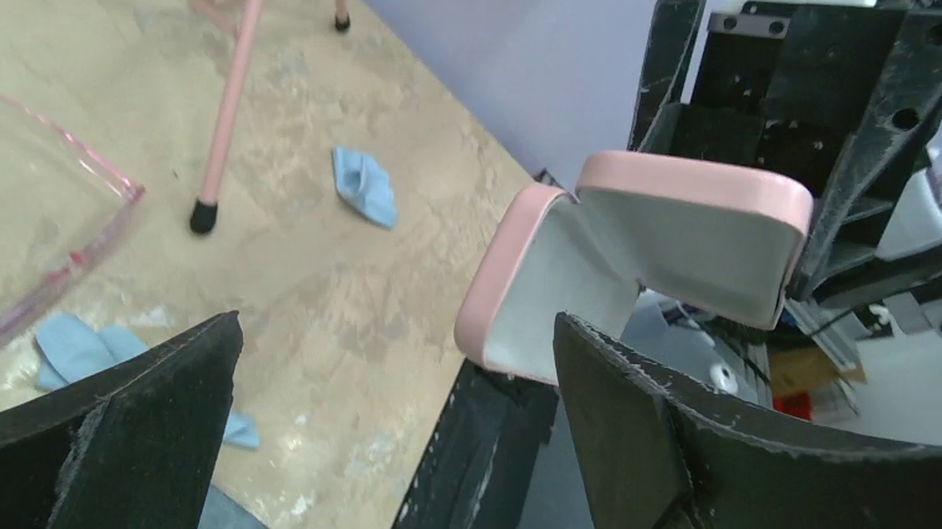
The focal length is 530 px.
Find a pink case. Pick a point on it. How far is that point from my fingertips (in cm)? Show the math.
Where the fingertips would meet: at (396, 324), depth ≈ 14.8 cm
Pink case: at (677, 226), depth ≈ 17.8 cm
Forward = object depth − fingertip depth = 17.8 − 14.8 = 3.0 cm
Right of the fingertips ≈ 9.3 cm
Down from the fingertips ≈ -2.8 cm
Distance = √(forward² + right² + down²) = √(3.0² + 9.3² + (-2.8)²) = 10.2 cm
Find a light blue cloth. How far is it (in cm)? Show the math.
Location: (363, 181)
Opposite edges: (332, 152), (397, 217)
Span in pixels = √((397 − 332)² + (217 − 152)²) = 92 px
True span ≈ 9.6 cm
Depth = focal length × true span / span in pixels = 530 × 9.6 / 92 = 55.3 cm
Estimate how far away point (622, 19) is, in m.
0.655
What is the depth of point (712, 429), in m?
0.071
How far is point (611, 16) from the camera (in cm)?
65.9
